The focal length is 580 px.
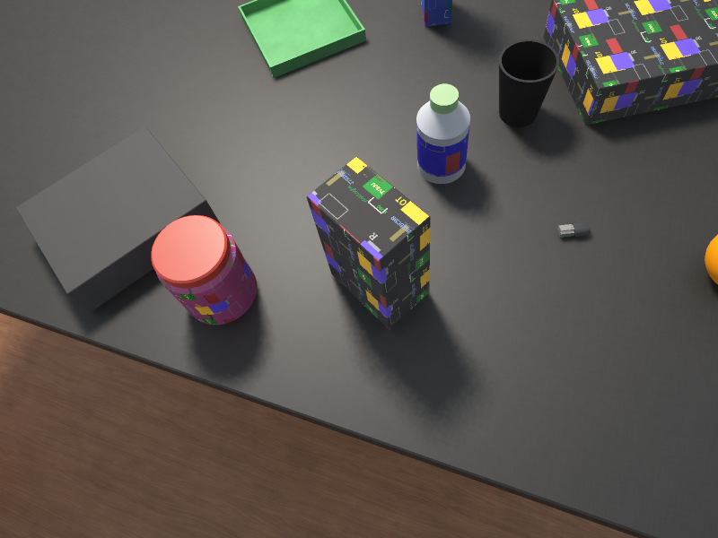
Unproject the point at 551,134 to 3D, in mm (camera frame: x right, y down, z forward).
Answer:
(239, -168, 717)

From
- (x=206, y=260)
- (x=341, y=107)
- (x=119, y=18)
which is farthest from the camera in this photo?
(x=119, y=18)

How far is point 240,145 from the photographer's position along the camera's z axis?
760mm

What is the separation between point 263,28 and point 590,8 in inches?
17.71

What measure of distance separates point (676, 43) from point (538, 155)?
0.201 m

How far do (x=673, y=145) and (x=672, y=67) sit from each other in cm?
9.0

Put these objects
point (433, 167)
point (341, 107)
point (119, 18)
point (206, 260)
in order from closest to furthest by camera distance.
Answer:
point (206, 260), point (433, 167), point (341, 107), point (119, 18)

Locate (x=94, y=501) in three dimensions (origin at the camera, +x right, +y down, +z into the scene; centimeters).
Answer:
(-61.8, 54.5, 135.2)

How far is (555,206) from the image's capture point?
2.199 feet

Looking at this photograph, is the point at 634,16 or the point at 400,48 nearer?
the point at 634,16

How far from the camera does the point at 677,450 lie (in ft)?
1.771

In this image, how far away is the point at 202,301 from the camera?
58.3cm

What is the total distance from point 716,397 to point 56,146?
33.32 inches

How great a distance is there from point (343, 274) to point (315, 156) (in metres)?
0.199

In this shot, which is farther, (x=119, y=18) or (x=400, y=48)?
(x=119, y=18)

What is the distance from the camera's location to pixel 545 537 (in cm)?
122.3

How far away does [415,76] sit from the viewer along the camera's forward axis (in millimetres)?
783

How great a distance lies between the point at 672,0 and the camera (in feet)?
2.336

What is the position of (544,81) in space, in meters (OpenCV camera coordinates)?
(0.207, -0.210, 0.647)

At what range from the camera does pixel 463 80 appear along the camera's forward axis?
0.771 meters

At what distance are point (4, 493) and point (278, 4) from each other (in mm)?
1289

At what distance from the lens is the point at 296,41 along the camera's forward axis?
0.832m
